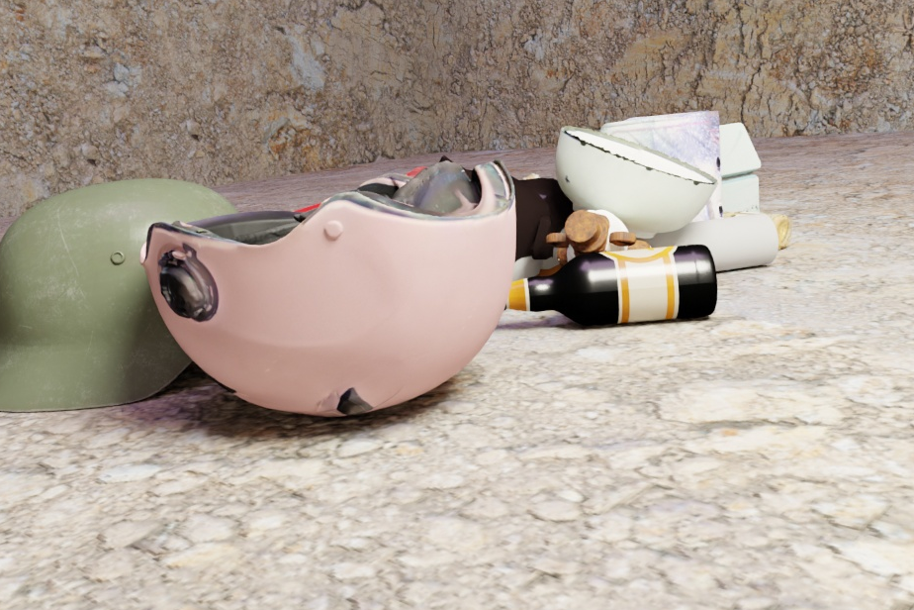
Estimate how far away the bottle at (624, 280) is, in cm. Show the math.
Opposite edges: (508, 296), (716, 281)
Real span ≈ 17.1 cm
Apparent span = √((716 − 508)² + (296 − 281)²) = 209 px
Focal length ≈ 910 px
Distance = focal length × real span ÷ apparent span = 910 × 17.1 ÷ 209 = 74.5 cm
